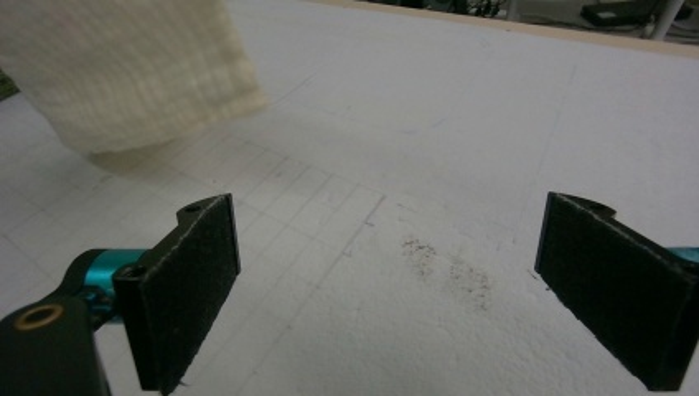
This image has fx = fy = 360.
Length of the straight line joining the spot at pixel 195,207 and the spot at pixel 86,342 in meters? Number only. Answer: 0.042
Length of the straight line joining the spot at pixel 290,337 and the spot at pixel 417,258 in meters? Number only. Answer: 0.075
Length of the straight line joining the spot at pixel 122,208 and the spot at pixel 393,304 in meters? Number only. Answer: 0.184
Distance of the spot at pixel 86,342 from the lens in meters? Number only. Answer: 0.051
